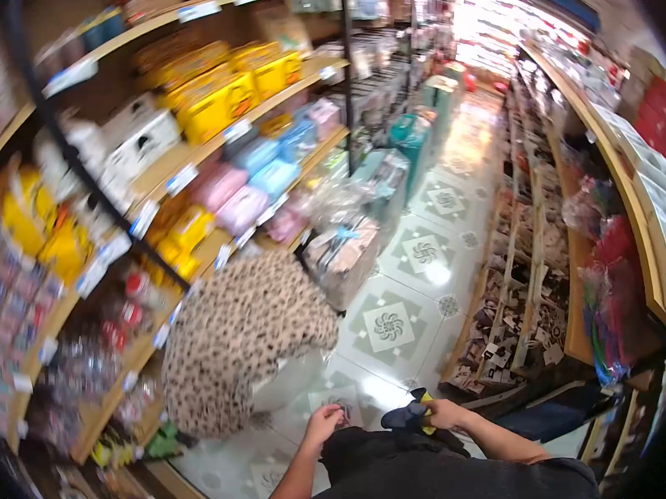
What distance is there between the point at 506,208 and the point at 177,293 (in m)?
1.887

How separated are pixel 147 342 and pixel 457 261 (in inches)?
67.24

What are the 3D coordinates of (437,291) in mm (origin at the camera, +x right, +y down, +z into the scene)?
(653, 269, 1498)

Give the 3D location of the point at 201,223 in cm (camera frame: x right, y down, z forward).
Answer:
(-42.4, -7.9, 74.5)

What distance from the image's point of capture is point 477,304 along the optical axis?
1342 millimetres

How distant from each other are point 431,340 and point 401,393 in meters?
0.352

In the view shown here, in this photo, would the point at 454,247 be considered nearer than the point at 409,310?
No

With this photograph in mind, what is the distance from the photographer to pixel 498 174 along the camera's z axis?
1.756m

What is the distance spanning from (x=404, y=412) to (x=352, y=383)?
85.9 centimetres

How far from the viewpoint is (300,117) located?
95.7 cm

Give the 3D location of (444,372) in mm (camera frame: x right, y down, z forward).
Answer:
(628, 690, 1214)

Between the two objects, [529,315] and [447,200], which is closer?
[529,315]

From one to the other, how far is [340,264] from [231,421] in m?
0.748

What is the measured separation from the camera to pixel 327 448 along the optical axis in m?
0.680

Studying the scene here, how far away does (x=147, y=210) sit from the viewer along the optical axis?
17.36 inches

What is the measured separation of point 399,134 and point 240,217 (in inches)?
46.53

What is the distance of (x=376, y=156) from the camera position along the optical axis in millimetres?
1386

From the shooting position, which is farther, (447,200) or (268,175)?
(447,200)

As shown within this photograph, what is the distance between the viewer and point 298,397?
3.915 ft

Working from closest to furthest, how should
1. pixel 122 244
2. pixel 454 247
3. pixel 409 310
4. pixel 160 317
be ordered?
pixel 122 244
pixel 160 317
pixel 409 310
pixel 454 247

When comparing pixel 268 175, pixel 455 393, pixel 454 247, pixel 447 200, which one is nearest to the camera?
pixel 268 175

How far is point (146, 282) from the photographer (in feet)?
1.834

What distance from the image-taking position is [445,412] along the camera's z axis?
41.3cm
